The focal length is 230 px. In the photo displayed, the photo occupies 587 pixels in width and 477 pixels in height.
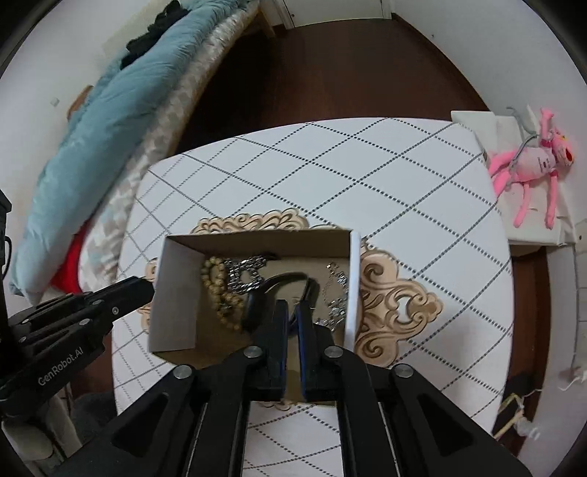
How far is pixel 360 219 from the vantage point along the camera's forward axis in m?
0.217

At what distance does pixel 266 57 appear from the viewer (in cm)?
111.6

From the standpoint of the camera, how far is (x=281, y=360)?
0.254 feet

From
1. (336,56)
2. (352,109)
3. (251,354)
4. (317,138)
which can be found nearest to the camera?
(251,354)

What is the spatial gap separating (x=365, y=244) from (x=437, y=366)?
0.140 m

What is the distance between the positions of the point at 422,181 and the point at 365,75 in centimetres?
103.3

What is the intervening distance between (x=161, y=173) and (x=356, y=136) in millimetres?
326

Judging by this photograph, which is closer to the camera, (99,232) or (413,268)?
(413,268)

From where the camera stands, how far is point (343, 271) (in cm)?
20.5

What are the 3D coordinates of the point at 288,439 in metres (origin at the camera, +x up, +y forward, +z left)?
(-0.197, 0.175, 0.004)

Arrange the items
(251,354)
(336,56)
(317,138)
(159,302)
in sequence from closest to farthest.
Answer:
1. (251,354)
2. (159,302)
3. (317,138)
4. (336,56)

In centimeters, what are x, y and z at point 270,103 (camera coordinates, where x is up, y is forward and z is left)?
(70.8, 93.4, 10.0)

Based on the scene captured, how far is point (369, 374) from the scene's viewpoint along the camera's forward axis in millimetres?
65

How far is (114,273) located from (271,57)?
1.539m

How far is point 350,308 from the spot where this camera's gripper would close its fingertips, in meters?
0.035

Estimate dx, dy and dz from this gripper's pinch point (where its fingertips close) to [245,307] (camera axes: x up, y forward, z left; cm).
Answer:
(-1.4, 6.2, 4.1)

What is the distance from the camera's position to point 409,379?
60mm

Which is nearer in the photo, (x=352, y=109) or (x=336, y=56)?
(x=352, y=109)

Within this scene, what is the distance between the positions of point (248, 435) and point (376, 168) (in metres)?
0.331

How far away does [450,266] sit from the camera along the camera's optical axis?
177 millimetres

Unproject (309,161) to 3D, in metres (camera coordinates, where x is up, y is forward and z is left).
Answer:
(0.104, 0.252, -0.021)

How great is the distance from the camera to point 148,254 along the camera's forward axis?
29.6cm

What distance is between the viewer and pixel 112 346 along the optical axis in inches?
11.02

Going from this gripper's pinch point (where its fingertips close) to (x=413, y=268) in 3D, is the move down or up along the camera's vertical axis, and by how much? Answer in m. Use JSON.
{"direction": "up", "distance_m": 0.019}

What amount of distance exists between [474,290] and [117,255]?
0.556 meters

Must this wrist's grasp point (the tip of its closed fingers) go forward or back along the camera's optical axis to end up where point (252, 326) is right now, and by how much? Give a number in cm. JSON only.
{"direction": "forward", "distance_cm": 6.4}

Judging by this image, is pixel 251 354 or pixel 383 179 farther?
pixel 383 179
